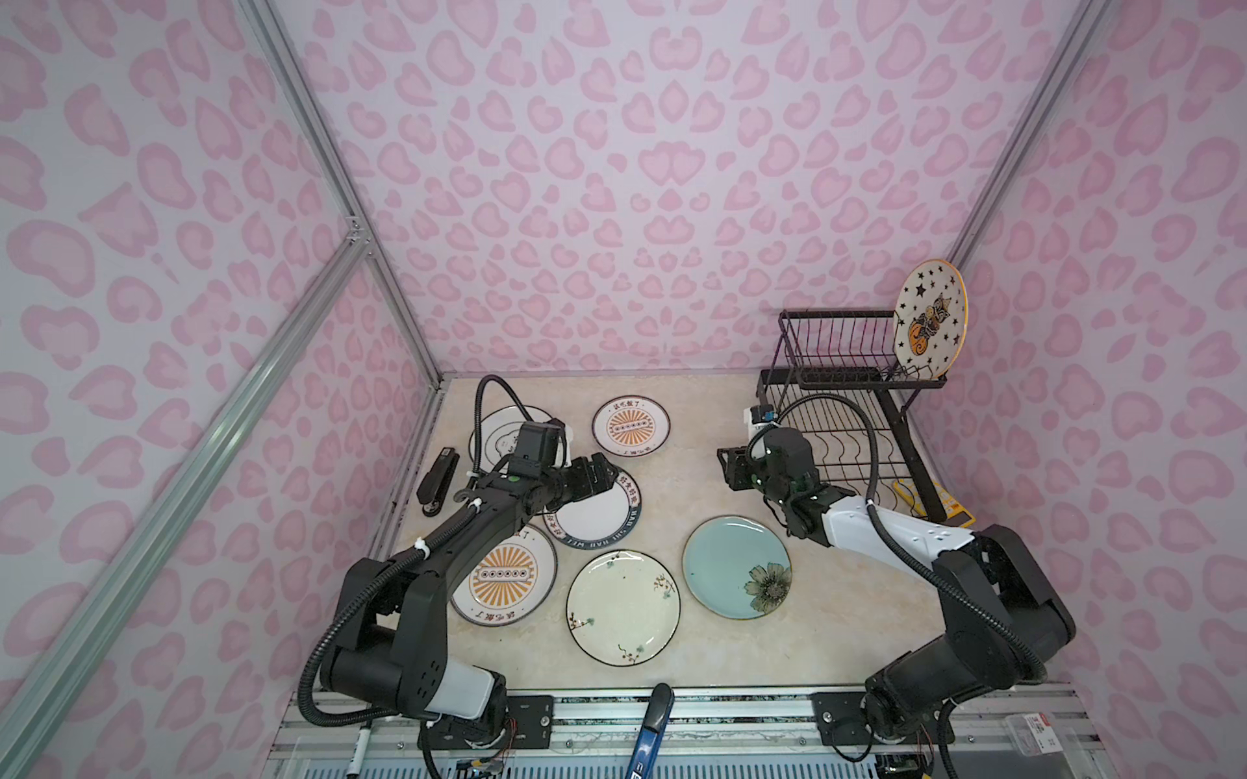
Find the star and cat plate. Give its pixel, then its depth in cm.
(930, 305), 90.1 cm
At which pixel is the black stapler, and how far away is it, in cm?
(447, 462), 103.8 cm
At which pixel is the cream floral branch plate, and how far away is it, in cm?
(623, 607), 85.6 cm
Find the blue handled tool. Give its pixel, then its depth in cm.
(642, 765), 67.9 cm
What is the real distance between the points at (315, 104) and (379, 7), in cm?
18.8
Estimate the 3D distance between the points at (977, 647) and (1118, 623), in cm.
46.3
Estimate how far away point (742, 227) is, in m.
0.98
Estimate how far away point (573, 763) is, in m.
0.72
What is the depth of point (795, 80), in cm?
79.4
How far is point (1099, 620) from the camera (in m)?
0.73
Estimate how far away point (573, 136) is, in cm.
85.6
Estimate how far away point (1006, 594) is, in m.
0.49
